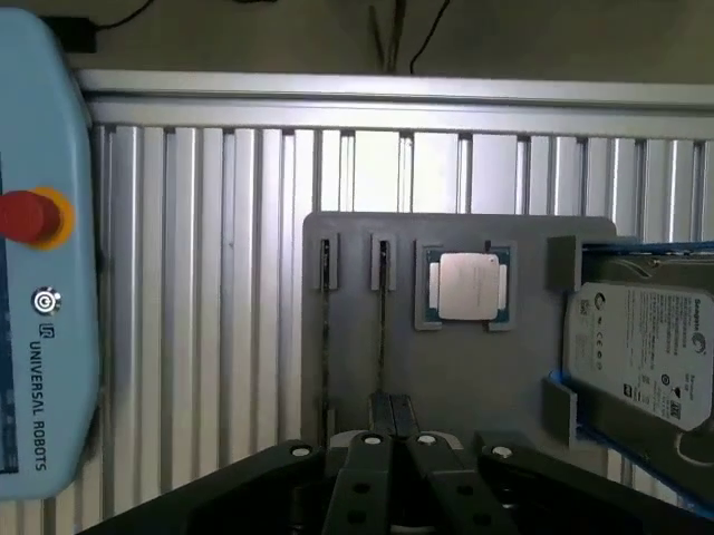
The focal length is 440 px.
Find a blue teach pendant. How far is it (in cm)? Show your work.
Location: (45, 256)
Edge pixels: (50, 32), (50, 496)
Apparent span = 496 - 32 = 464 px
Physical span ~ 28.2 cm
Depth = focal length * physical span / apparent span = 440 * 28.2 / 464 = 26.7 cm
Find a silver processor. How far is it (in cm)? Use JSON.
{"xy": [465, 287], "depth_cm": 27.6}
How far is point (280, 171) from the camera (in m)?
0.298
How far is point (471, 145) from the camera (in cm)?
29.7
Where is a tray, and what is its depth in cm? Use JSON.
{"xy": [470, 378], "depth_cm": 29.1}
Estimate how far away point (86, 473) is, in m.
0.298
